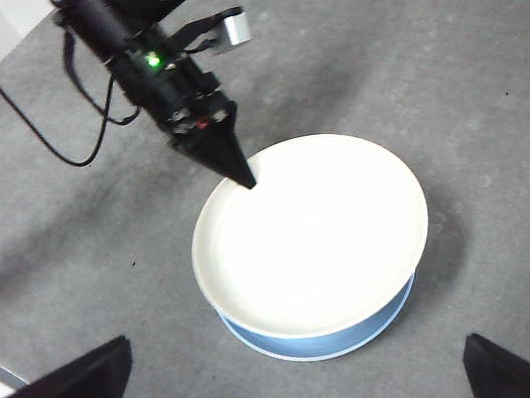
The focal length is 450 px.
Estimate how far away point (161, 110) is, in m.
0.375
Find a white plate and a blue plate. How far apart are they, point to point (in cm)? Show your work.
White plate: pixel (301, 254), depth ≈ 40.0 cm
Blue plate: pixel (327, 347), depth ≈ 37.8 cm
Offset in the image plane ≈ 8.0 cm
Depth offset = 40.0 - 37.8 = 2.2 cm
Distance = √(offset in the image plane² + depth offset²) = √(8.0² + 2.2²) = 8.3 cm
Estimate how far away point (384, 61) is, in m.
0.589
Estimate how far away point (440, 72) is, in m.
0.559
